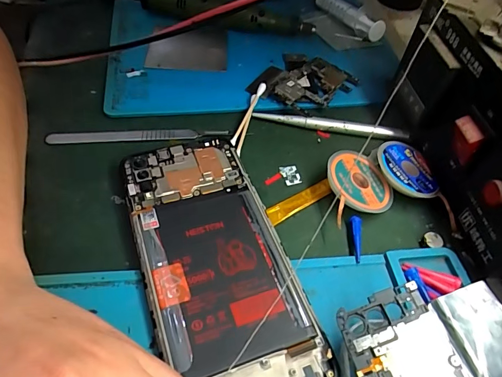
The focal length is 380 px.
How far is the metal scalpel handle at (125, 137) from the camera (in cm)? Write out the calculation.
Endpoints: (44, 140), (229, 133)
Real size ≈ 12.7 cm
Apparent size = sqrt((229 - 44)^2 + (140 - 133)^2) = 185 px
Depth = focal length * real size / apparent size = 380 * 12.7 / 185 = 26.1 cm
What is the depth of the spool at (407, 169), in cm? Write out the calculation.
Endpoints: (390, 141), (421, 198)
Real size ≈ 4.2 cm
Apparent size = sqrt((421 - 390)^2 + (198 - 141)^2) = 65 px
Depth = focal length * real size / apparent size = 380 * 4.2 / 65 = 24.6 cm
